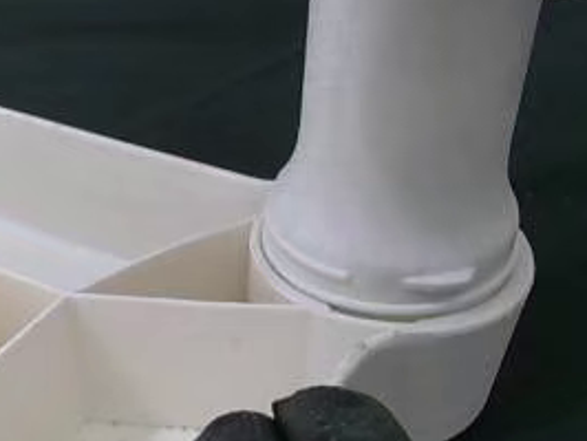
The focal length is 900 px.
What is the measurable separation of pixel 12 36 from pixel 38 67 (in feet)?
0.115

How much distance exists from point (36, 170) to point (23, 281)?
0.066 m

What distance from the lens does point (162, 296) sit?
0.604ft

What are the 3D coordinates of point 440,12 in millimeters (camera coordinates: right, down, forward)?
(23, -33, 153)

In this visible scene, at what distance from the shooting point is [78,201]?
23.7 cm

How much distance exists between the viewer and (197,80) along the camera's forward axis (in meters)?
0.349

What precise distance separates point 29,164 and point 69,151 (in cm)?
1.7

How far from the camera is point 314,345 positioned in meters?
0.173

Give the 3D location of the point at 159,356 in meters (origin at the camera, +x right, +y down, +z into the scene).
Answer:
(-0.028, 0.028, 0.179)

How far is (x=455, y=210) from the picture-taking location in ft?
0.559

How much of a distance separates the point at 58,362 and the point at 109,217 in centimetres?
6.6

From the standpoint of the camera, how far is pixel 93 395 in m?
0.185

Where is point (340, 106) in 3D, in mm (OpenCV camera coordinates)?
(8, -20, 165)

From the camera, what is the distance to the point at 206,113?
326 mm

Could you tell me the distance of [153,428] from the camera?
190 millimetres

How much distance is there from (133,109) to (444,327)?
0.187 meters

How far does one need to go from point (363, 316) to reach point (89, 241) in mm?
99

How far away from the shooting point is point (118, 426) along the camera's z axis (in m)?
0.190
